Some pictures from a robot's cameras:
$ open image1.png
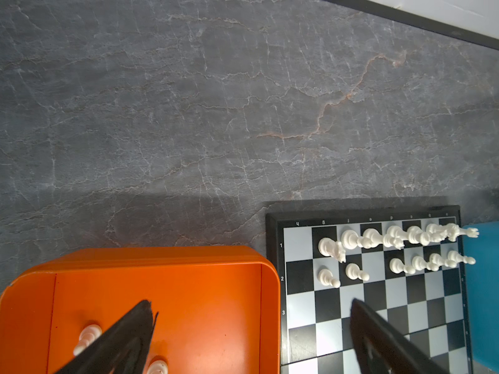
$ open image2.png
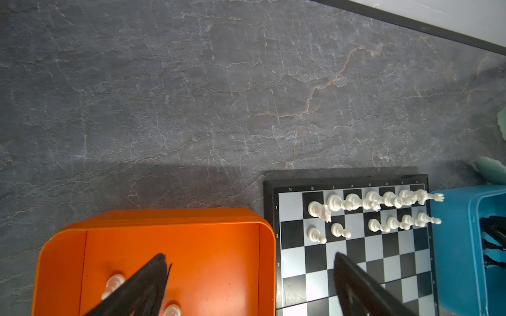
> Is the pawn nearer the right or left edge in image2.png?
right
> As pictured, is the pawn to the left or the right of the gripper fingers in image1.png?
right
